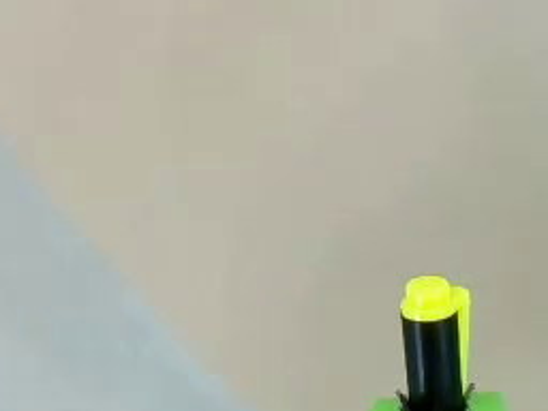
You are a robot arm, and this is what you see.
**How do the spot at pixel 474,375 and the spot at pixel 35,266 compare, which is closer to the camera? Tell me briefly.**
That would be the spot at pixel 474,375.

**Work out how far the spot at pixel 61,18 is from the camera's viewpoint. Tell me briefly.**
About 51.5 cm from the camera.

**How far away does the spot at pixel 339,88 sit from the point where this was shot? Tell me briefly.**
46.5 cm, roughly.

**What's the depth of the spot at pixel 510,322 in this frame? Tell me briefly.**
46.5 cm, roughly.

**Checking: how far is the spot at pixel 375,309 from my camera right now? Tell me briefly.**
It's about 49.1 cm away.

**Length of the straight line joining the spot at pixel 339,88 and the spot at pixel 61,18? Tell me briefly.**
roughly 20.3 cm

